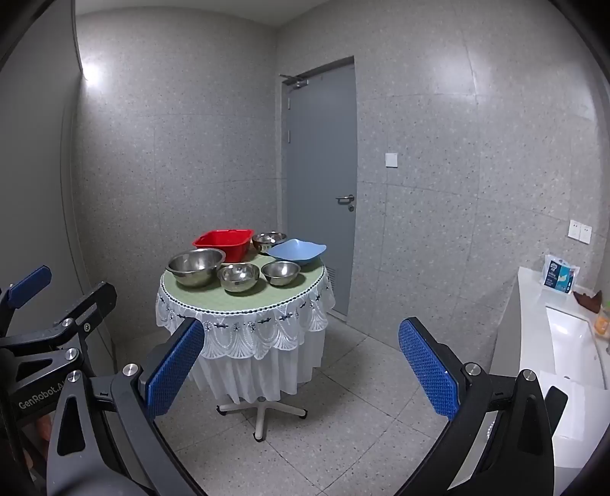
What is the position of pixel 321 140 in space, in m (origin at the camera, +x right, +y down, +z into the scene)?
(0.179, -0.945, 1.872)

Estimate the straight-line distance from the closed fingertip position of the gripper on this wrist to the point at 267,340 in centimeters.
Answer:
51.8

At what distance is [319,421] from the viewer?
1099 mm

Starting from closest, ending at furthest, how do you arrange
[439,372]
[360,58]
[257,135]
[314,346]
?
[439,372], [314,346], [360,58], [257,135]

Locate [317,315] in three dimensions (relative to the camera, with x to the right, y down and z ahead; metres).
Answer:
(0.048, 0.178, 0.629)

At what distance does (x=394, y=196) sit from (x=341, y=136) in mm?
661

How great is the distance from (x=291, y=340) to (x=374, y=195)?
4.258 feet

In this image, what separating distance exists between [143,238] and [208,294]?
1409mm

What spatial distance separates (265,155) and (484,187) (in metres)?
1.914

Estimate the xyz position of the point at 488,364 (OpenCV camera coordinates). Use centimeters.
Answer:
(124.7, 75.4, 105.7)

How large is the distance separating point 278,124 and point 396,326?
215.1 centimetres

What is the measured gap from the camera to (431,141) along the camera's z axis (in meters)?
1.168

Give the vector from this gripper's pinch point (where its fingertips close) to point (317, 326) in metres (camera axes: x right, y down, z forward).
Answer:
(0.047, 0.174, 0.501)

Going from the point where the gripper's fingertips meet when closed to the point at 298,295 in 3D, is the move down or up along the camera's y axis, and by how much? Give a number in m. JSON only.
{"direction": "down", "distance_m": 0.075}

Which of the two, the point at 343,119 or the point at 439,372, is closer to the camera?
the point at 439,372

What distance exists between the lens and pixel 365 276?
1.793 meters

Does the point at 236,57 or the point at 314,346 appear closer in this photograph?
the point at 314,346

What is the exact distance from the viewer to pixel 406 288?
5.008 ft

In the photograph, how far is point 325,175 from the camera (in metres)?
1.935

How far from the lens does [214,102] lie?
1.686m

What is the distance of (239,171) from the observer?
2.050 metres

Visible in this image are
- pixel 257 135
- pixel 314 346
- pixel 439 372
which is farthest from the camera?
pixel 257 135

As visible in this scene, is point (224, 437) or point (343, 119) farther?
point (343, 119)

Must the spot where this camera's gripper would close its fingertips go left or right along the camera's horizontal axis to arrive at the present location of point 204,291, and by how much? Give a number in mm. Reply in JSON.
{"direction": "left", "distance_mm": 279}

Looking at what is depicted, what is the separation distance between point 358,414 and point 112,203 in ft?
7.286

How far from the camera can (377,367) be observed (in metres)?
1.496

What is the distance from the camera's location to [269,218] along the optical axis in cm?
241.5
